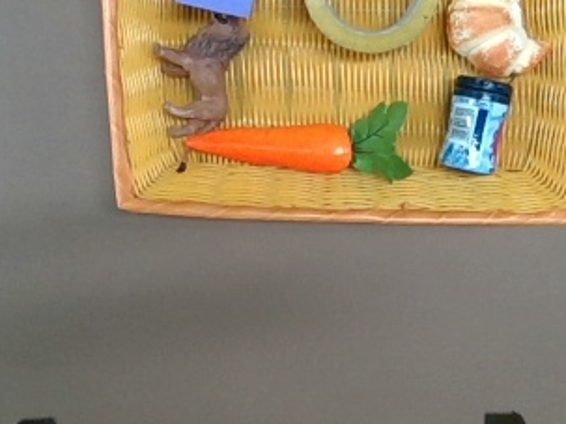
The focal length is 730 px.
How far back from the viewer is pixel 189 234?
0.65m

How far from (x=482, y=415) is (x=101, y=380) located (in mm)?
351

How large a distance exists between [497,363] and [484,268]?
0.296 ft

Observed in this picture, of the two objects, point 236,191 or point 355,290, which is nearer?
point 236,191

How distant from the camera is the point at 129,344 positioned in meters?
0.67

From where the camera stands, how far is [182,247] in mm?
655

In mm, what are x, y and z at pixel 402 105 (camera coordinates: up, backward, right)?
(91, -607, 102)

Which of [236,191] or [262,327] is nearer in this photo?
[236,191]

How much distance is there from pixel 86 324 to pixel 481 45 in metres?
0.42

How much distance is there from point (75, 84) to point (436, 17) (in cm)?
32.1

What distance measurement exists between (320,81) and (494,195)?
0.589ft

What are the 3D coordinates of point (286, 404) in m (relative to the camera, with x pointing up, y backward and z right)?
(-0.175, -0.674, 0.004)

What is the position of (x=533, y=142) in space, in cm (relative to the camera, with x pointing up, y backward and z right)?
(6.1, -62.2, 22.0)

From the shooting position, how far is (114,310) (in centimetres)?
66.8

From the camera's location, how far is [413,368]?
0.66 meters

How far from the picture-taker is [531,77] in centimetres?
61.0

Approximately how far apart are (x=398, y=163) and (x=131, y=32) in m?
0.25

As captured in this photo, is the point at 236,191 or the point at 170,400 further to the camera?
the point at 170,400

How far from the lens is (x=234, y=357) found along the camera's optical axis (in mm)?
669

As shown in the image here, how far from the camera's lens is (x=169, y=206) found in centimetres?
59.8

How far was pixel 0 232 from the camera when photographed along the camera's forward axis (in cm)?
66.2
